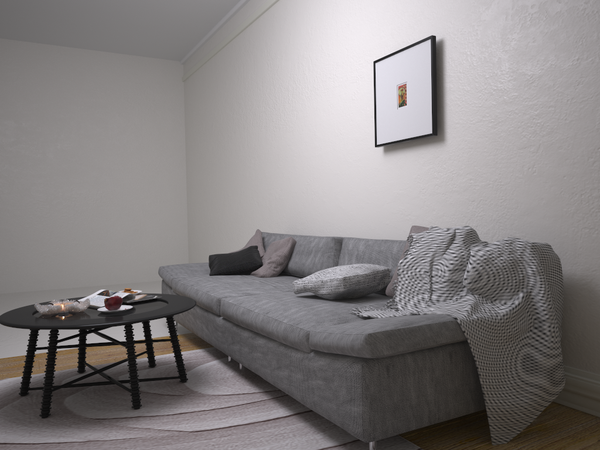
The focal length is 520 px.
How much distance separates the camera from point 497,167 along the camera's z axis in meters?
2.69

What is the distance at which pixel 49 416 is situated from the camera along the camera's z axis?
92.7 inches

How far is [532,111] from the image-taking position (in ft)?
8.20

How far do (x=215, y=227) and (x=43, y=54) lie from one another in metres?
3.21

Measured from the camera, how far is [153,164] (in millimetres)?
7474

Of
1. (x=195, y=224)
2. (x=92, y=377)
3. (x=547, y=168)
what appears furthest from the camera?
(x=195, y=224)

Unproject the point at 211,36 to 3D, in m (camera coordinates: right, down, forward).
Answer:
(-1.37, -2.37, 6.50)

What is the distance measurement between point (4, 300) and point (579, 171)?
20.0 feet

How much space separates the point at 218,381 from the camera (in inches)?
110

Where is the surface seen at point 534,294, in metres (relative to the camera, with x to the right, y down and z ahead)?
(0.88, 0.29, 2.15)

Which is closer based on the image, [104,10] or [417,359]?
[417,359]

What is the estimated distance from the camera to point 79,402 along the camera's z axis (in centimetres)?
253

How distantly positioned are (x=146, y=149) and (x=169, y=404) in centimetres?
560

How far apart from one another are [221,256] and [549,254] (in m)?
2.55

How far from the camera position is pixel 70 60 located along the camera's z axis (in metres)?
6.93

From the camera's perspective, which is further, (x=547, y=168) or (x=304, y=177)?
(x=304, y=177)

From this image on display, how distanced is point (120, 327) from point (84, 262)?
3.11 meters

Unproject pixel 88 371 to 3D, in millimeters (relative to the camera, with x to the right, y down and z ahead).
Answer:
(-1359, 854, 3034)

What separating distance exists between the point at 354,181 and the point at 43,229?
4.87 metres

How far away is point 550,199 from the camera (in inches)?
95.6

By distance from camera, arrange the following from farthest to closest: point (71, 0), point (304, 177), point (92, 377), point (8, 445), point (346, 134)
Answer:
point (71, 0) > point (304, 177) > point (346, 134) > point (92, 377) > point (8, 445)

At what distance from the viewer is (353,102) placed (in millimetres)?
3825

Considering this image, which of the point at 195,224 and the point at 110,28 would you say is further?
the point at 195,224
